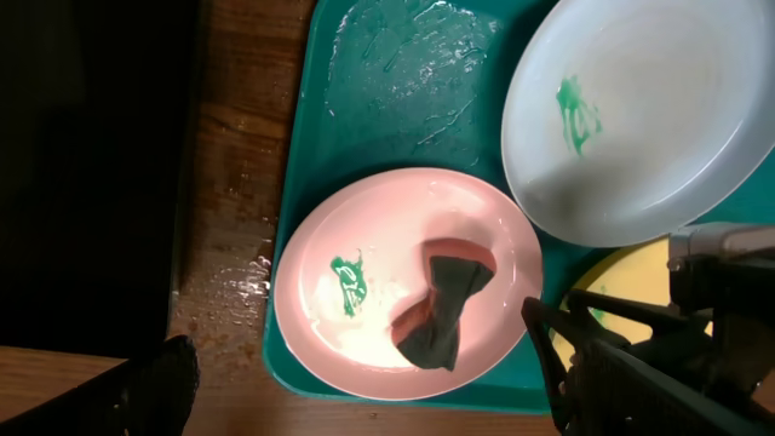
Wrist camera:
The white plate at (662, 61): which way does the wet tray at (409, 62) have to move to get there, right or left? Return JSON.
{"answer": "right"}
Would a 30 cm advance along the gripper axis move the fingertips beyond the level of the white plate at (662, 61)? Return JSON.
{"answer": true}
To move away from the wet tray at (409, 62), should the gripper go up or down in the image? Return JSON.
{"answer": "down"}
